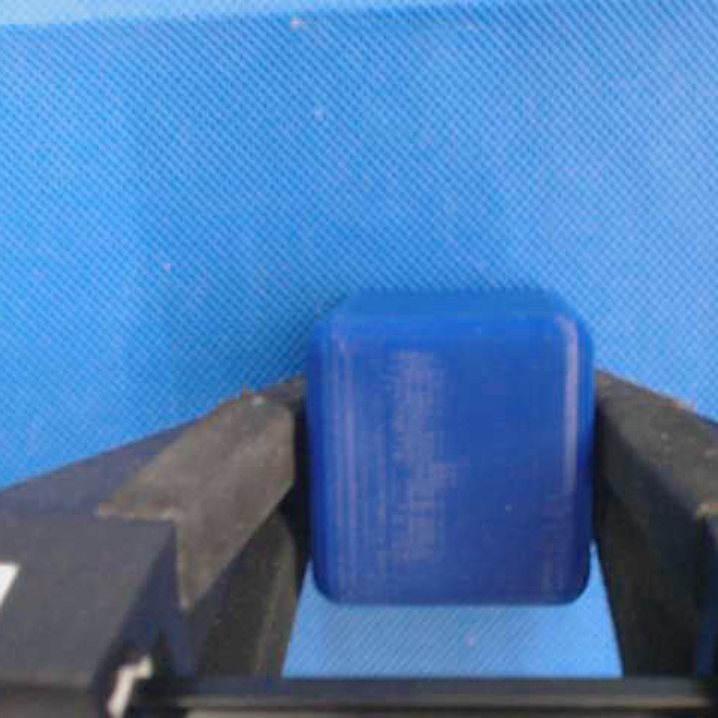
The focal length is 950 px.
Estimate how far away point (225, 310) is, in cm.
16.4
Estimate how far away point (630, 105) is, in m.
0.158
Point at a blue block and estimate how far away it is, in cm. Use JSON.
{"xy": [452, 400], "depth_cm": 12.2}
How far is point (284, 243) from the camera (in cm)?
16.2
